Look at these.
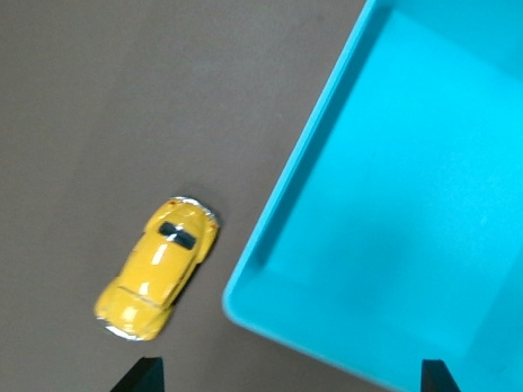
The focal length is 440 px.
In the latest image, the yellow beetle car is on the left.
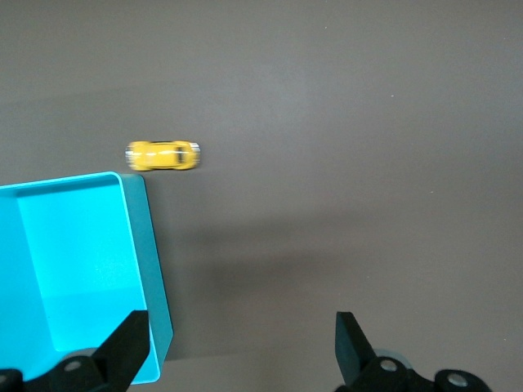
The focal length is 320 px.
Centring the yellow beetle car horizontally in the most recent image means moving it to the right.
